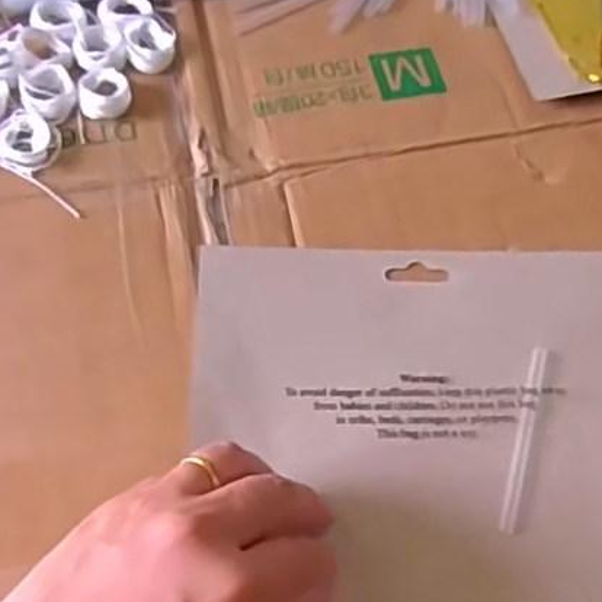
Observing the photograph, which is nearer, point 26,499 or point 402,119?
point 26,499

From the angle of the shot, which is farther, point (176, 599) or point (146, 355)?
point (146, 355)

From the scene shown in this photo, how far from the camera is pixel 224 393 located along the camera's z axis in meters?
0.365

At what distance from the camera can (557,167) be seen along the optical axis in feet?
1.397

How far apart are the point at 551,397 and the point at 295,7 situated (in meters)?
0.253

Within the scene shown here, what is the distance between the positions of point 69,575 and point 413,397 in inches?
6.35

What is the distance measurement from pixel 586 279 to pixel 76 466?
0.234 m

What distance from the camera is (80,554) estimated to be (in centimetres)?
27.0

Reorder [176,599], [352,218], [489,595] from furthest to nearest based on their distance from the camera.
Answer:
[352,218] → [489,595] → [176,599]

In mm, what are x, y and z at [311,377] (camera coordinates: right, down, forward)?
(5, 32, 371)

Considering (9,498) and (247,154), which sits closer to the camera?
(9,498)

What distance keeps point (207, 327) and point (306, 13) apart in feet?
0.649

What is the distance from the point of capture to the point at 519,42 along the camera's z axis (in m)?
0.463

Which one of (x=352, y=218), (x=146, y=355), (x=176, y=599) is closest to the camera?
(x=176, y=599)

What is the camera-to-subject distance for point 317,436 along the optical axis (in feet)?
1.173

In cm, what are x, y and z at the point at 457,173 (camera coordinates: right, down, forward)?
(7.4, -6.0, 42.3)

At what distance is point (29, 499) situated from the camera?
1.130 feet

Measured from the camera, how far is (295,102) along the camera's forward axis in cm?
44.8

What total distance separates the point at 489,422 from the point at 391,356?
0.049m

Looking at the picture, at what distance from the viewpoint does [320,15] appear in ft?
1.569

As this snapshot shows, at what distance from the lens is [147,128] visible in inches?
17.37

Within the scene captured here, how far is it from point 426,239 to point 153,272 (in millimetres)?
125

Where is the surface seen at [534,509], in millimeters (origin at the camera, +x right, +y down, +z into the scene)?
(92, 82, 347)
